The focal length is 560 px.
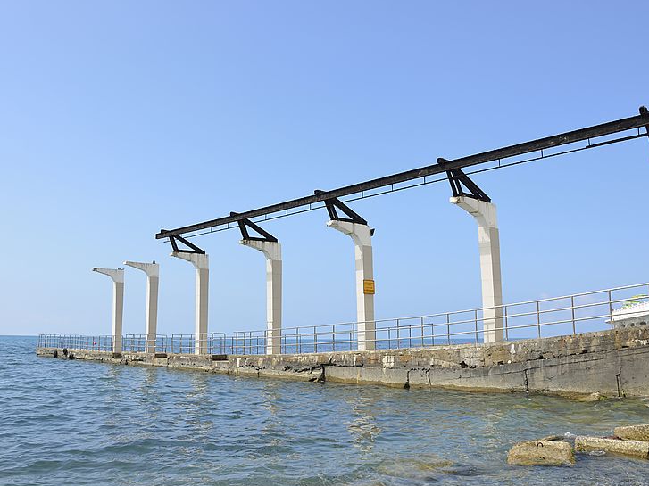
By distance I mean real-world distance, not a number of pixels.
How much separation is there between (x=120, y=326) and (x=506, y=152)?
101 feet

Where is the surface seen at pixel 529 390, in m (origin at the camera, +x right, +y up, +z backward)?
(5.66, -4.08, -15.52)

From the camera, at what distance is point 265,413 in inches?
553

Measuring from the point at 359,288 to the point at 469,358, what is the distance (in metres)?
6.47

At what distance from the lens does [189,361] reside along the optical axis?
1157 inches

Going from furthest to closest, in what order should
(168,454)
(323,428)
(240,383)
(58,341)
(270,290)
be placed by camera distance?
(58,341) > (270,290) > (240,383) > (323,428) > (168,454)

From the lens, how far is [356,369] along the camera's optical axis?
802 inches

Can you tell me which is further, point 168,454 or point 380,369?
point 380,369

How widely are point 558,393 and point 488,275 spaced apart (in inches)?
188

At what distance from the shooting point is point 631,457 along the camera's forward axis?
7.83 m

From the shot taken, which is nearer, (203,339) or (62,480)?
(62,480)

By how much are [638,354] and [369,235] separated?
1146 cm

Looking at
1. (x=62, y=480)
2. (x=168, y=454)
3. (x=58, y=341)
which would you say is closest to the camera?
(x=62, y=480)

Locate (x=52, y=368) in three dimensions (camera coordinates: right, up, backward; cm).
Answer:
(-1692, -783, -3402)

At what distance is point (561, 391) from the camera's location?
584 inches

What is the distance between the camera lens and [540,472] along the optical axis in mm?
7234

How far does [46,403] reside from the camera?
54.0ft

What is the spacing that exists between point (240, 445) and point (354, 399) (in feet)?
22.4

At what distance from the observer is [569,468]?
7322 millimetres

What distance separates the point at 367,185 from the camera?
73.0 ft

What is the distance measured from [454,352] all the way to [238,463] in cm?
1043

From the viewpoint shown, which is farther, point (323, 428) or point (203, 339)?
point (203, 339)

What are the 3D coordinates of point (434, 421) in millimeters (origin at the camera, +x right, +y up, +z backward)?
(2331, -3805, -11871)
